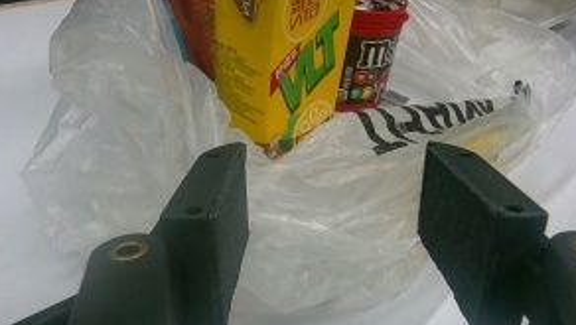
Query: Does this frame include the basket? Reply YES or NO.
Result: NO
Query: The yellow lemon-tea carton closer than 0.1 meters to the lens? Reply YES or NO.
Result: NO
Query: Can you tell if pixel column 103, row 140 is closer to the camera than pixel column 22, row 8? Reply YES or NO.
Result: YES
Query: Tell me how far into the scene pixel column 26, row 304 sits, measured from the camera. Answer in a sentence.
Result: The depth is 0.174 meters.
